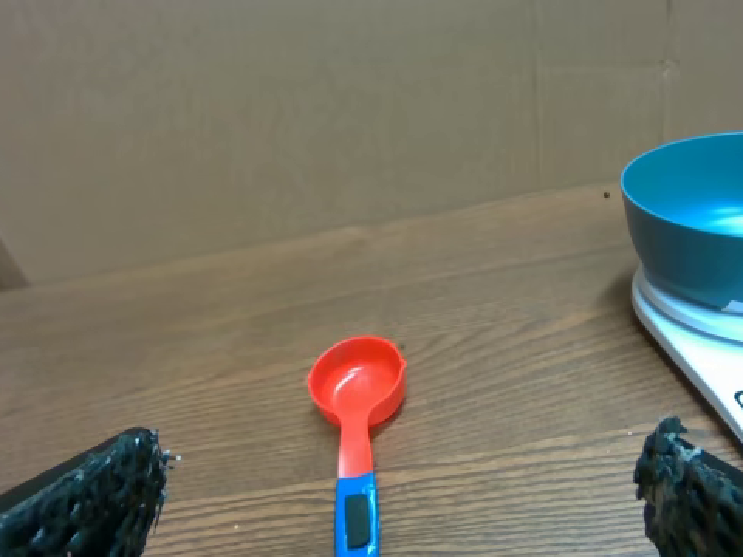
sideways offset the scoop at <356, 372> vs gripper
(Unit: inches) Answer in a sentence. The lateral move that lines the hand up with the scoop at <356, 372> is 1.5 in to the left.
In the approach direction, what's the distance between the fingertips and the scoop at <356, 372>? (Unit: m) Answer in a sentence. The scoop at <356, 372> lies ahead of the gripper tips, along the gripper axis, by 0.219 m.
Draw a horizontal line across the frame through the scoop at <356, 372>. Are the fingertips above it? No.
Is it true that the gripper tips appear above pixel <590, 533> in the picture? Yes.
